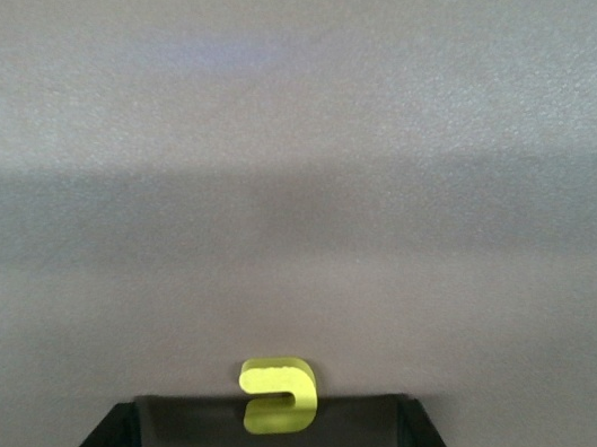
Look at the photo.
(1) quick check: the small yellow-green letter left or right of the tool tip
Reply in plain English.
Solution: right
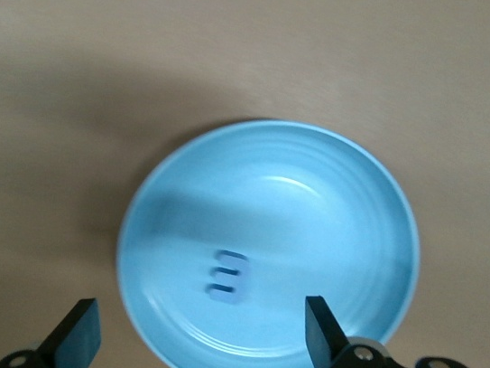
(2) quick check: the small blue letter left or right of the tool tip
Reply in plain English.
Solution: right
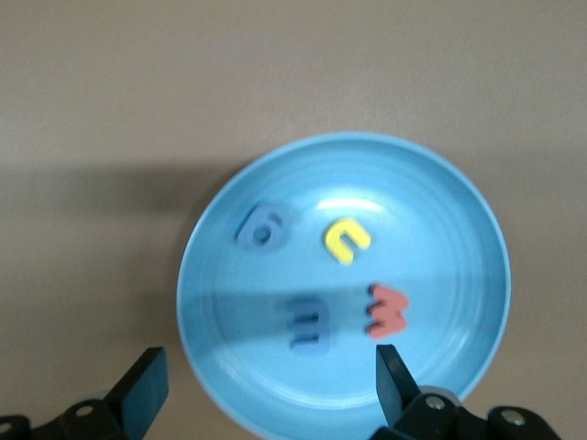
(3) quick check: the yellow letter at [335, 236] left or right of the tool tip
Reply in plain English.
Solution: right
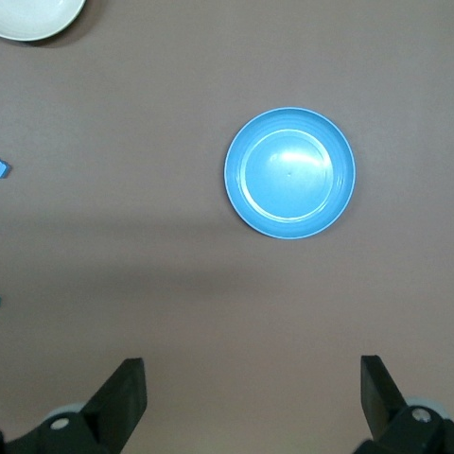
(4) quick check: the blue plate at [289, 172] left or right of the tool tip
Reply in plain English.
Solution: right
